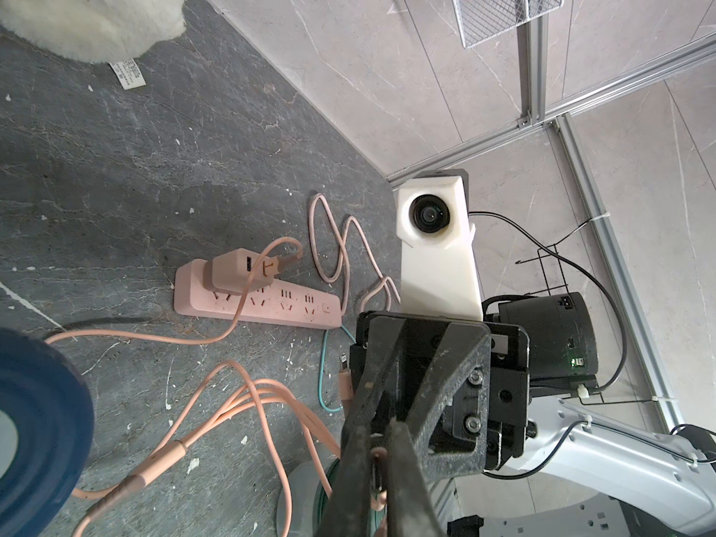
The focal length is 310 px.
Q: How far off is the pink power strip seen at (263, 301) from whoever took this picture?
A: Approximately 332 millimeters
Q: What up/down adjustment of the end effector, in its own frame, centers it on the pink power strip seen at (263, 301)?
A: Down by 90 millimeters
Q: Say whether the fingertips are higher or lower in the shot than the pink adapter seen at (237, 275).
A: Lower
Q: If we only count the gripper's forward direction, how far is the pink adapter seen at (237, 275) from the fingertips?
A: Approximately 167 millimeters
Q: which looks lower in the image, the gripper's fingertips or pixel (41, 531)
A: Pixel (41, 531)
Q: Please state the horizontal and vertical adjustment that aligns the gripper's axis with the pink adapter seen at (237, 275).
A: Left by 117 millimeters, down by 34 millimeters
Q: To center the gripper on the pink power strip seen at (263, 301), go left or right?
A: Left
